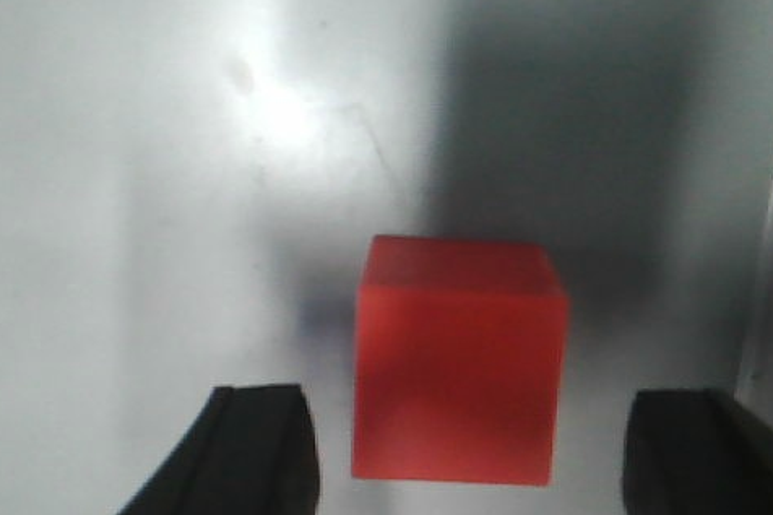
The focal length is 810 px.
Query: What does the solid red matte cube measure across?
Result: about 3.3 centimeters
